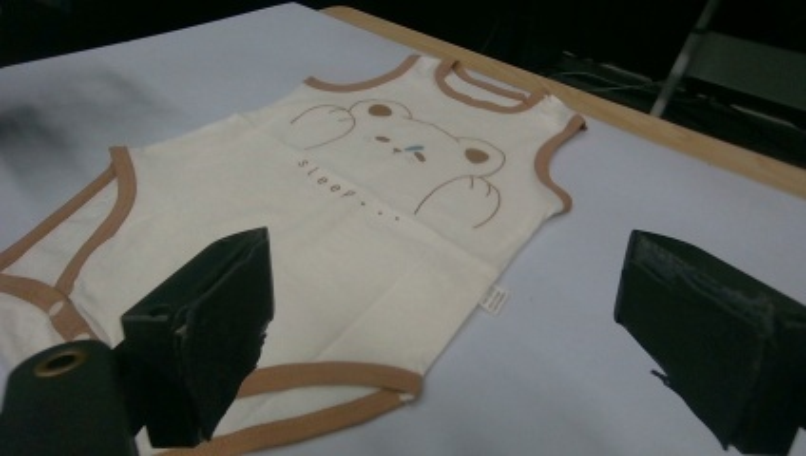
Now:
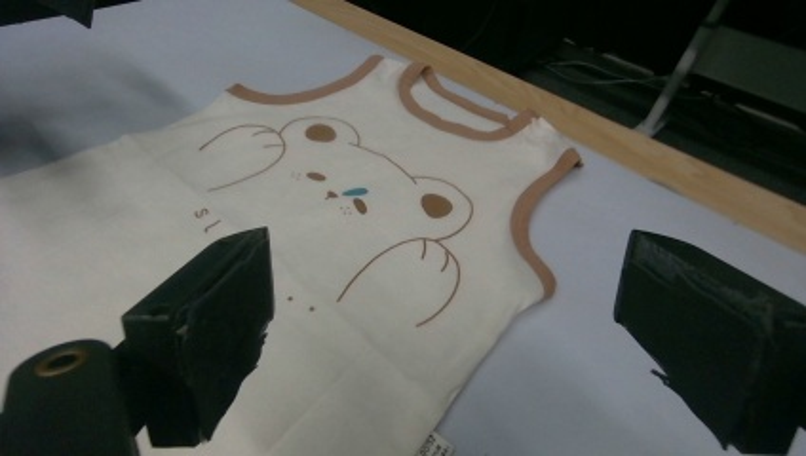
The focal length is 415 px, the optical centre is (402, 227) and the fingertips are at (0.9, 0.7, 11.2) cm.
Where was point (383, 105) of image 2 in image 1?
[425, 90]
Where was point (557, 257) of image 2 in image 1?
[571, 185]
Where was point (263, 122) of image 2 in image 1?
[335, 103]
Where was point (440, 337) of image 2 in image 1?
[491, 233]
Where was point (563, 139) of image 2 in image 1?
[570, 109]
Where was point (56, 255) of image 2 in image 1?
[207, 190]
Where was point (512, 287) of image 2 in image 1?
[539, 203]
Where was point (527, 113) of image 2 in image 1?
[540, 91]
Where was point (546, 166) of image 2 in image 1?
[558, 128]
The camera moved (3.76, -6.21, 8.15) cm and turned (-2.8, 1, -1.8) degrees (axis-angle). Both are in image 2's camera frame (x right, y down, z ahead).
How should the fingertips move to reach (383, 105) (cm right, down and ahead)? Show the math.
In image 1: (425, 90)
Lens distortion: small
Corrected for the turn = (425, 90) rotated by (2.8, -1, 1.8) degrees = (423, 68)
Disparity in x = 423 - 383 = 40 px
Pixels from centre = 423 - 402 = 21 px
Depth = (focal length · move right - pixels from centre · move ahead) / disparity = (415 · 3.76 - 21 · 8.15) / 40 = (1560.4 - 171.15) / 40 = 1389.25 / 40 = 34.7 cm
Right of the camera = (x - centre x) · depth / focal length = (383 - 402) · 34.7 / 415 = -1.6 cm
Down from the camera = (y - centre y) · depth / focal length = (105 - 227) · 34.7 / 415 = -10.2 cm
From the fingertips = (right, down, depth) - fingertips = (-1.6, -10.2, 34.7) - (0.9, 0.7, 11.2) = (-2.5, -10.9, 23.5) cm
Would closing now pinch that exact spot? no
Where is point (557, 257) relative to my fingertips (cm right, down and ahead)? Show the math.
In image 1: (571, 185)
Lens distortion: small
Corrected for the turn = (571, 185) rotated by (2.8, -1, 1.8) degrees = (565, 170)
Disparity in y = 170 - 257 = -87 px
Pixels from centre = 170 - 227 = -57 px
Depth = (focal length · move down - pixels from centre · move ahead) / disparity = (415 · (-6.21) - (-57) · 8.15) / (-87) = (-2577.15 - (-464.55)) / (-87) = -2112.6 / (-87) = 24.3 cm
Right of the camera = (x - centre x) · depth / focal length = (557 - 402) · 24.3 / 415 = 9.1 cm
Down from the camera = (y - centre y) · depth / focal length = (257 - 227) · 24.3 / 415 = 1.8 cm
From the fingertips = (right, down, depth) - fingertips = (9.1, 1.8, 24.3) - (0.9, 0.7, 11.2) = (8.2, 1.1, 13.1) cm
Would closing now pinch that exact spot? no
